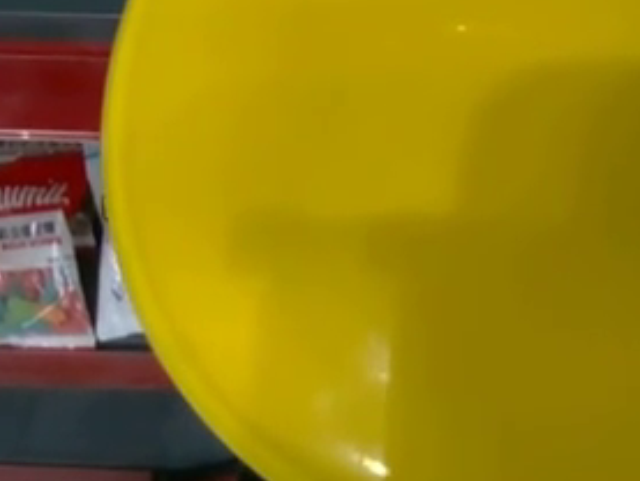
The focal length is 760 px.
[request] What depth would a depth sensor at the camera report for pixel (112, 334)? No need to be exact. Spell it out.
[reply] Seventy-one centimetres.
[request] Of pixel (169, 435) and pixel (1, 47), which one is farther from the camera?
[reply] Pixel (169, 435).
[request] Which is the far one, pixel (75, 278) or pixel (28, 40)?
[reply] Pixel (75, 278).
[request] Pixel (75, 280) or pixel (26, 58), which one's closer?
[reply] Pixel (26, 58).
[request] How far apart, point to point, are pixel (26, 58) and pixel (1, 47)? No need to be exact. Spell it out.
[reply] One centimetre.
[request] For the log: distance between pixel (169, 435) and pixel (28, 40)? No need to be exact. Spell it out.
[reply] Eighty-seven centimetres.
